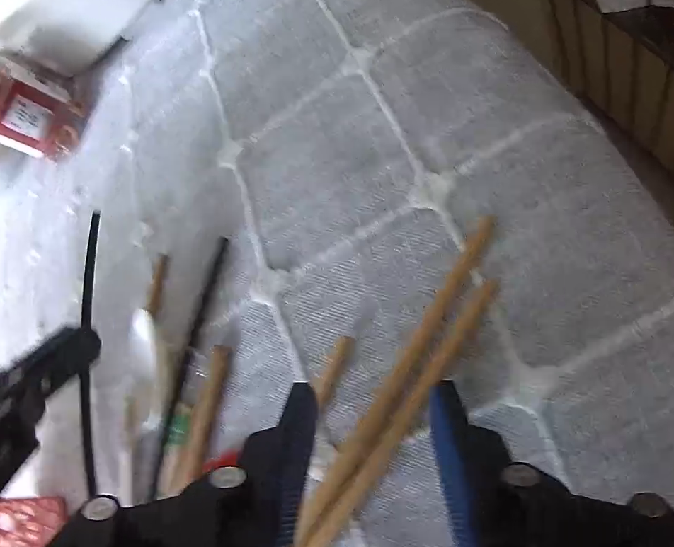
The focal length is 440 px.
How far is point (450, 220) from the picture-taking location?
5.27 inches

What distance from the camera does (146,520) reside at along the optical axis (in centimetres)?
6.8

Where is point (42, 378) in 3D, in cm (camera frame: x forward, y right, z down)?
(14.3, -12.0, 4.1)

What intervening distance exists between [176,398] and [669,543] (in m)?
0.183

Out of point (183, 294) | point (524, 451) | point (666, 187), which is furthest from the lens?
point (666, 187)

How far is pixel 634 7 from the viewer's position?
0.601 ft

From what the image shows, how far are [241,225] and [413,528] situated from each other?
0.133 meters

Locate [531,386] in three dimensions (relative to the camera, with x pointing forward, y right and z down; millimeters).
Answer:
(110, 54, 32)

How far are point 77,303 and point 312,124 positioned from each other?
0.617 ft

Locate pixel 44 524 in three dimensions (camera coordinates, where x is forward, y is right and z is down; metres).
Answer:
(0.204, -0.198, 0.162)

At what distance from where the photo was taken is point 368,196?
0.495 ft

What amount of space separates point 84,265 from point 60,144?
112 mm

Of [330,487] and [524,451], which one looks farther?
[330,487]

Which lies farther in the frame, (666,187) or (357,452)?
(666,187)

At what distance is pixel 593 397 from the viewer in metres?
0.100

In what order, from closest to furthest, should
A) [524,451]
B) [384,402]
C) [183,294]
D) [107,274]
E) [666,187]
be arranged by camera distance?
[524,451] → [384,402] → [183,294] → [107,274] → [666,187]

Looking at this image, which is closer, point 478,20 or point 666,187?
point 478,20

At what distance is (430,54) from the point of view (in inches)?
5.86

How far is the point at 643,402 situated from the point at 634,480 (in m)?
0.022

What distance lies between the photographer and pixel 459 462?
7.6cm

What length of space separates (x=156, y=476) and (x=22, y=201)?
30.8 centimetres

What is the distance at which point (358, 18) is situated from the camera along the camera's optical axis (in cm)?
17.0

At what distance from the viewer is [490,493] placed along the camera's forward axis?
6.5 centimetres
